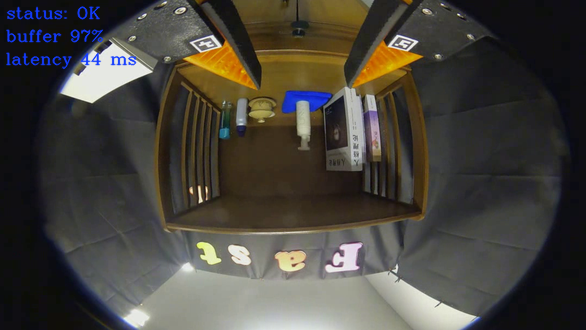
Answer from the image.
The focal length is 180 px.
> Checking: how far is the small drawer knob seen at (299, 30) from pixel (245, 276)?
Best guess: 1.903 m.
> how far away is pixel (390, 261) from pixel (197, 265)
Approximately 1.829 m.
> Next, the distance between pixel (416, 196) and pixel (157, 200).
They're about 0.551 m apart.
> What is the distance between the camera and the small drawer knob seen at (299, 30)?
Estimated at 0.275 m.
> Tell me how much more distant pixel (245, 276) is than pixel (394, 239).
Around 0.240 m deeper.
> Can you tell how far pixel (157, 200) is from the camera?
I'd say 0.280 m.
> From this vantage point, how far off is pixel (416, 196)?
Its depth is about 0.320 m.
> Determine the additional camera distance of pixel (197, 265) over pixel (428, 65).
Something like 0.732 m.
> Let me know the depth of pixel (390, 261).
That's 1.143 m.
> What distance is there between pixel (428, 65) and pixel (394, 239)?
My estimate is 1.366 m.
